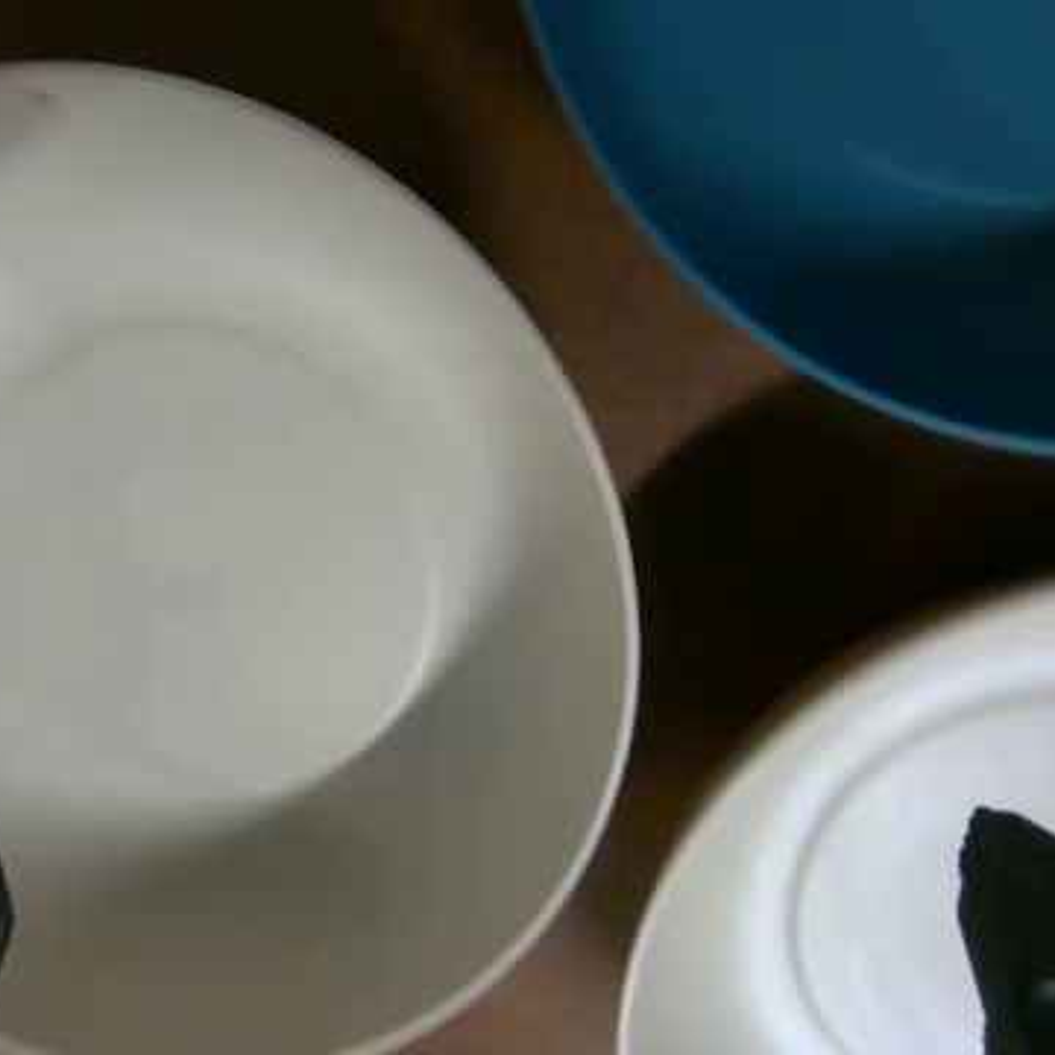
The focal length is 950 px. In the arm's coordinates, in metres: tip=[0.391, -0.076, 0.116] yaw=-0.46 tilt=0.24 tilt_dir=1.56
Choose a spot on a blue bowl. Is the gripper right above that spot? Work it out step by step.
Blue bowl: pixel (1038, 206)
Spot straight below the gripper: (517, 574)
Error right in the image: about 0.100 m
Error up in the image: about 0.076 m
Image right, in the arm's axes = (cos(yaw), sin(yaw)) = (cos(-0.46), sin(-0.46)) = (0.896, -0.444)
Image up, in the arm's axes = (-sin(yaw), cos(yaw)) = (0.444, 0.896)
Move = error right * image right + error up * image up = 0.100 * (0.896, -0.444) + 0.076 * (0.444, 0.896) = (0.123, 0.024) m
New position = tip + move = (0.391, -0.076) + (0.123, 0.024) = (0.514, -0.052) m
Distance to move = sqrt(0.123^2 + 0.024^2) = 0.125 m
Lined up (within 0.02 m)? 0.125 >= 0.02, so no
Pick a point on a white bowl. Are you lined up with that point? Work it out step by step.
White bowl: pixel (127, 567)
Spot straight below the gripper: (517, 574)
Error right in the image: about -0.092 m
Error up in the image: about -0.004 m
Image right, in the arm's axes = (cos(yaw), sin(yaw)) = (cos(-0.46), sin(-0.46)) = (0.896, -0.444)
Image up, in the arm's axes = (-sin(yaw), cos(yaw)) = (0.444, 0.896)
Move = error right * image right + error up * image up = -0.092 * (0.896, -0.444) + (-0.004) * (0.444, 0.896) = (-0.084, 0.037) m
New position = tip + move = (0.391, -0.076) + (-0.084, 0.037) = (0.307, -0.039) m
Distance to move = sqrt((-0.084)^2 + 0.037^2) = 0.092 m
Lined up (within 0.02 m)? 0.092 >= 0.02, so no
